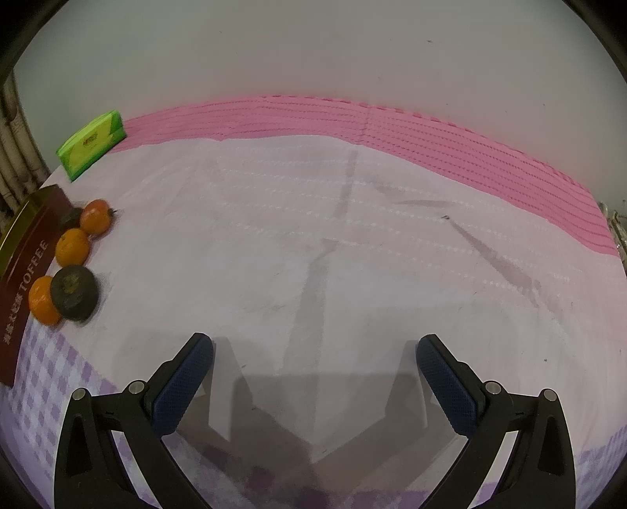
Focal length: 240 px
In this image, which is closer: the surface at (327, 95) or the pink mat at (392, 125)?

Pretty sure it's the pink mat at (392, 125).

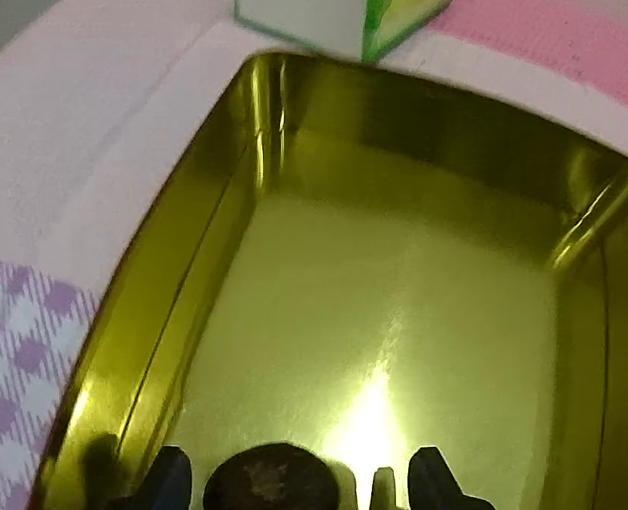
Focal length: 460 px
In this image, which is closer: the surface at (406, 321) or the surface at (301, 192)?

Pretty sure it's the surface at (406, 321).

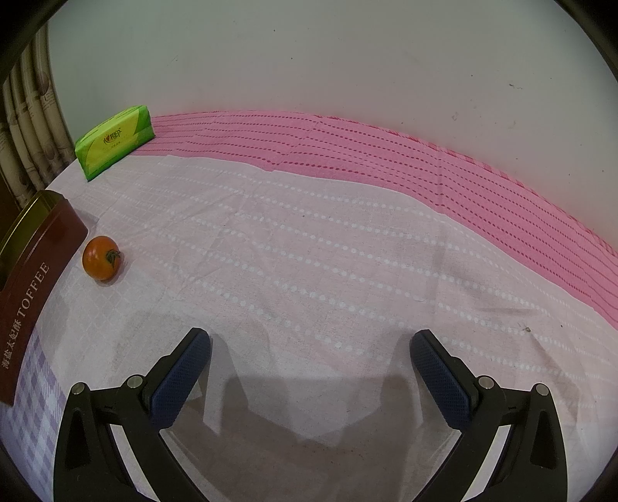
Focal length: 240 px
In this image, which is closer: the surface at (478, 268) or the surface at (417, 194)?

Pretty sure it's the surface at (478, 268).

